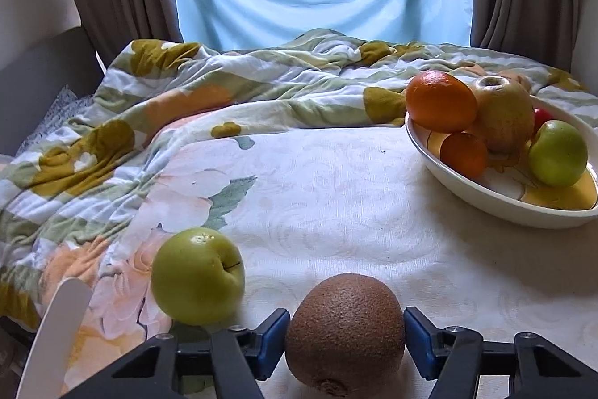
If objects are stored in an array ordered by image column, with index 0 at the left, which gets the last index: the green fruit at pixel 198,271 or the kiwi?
the kiwi
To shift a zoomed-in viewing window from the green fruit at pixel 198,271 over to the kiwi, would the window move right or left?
right
